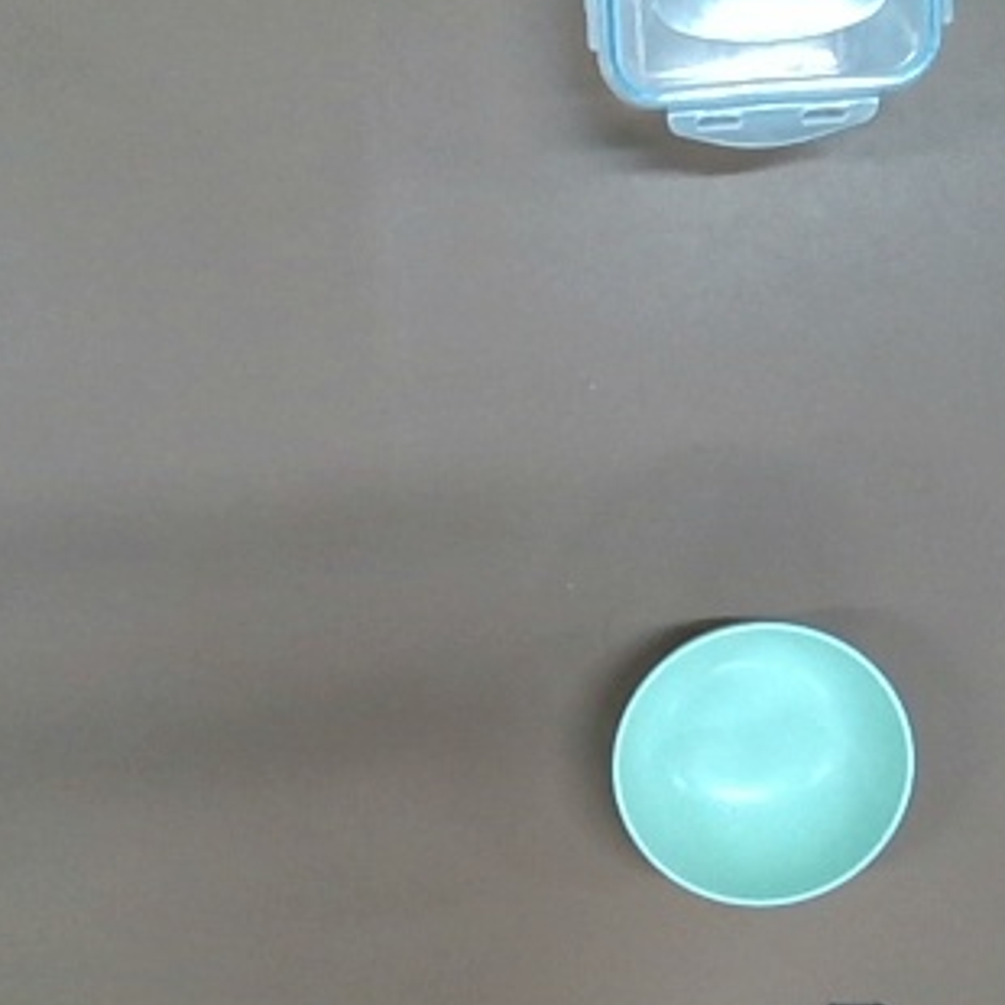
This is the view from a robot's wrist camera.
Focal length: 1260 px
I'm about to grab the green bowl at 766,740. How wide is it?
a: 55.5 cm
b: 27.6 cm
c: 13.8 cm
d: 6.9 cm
c

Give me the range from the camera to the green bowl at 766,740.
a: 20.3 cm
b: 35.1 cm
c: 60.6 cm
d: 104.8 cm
c

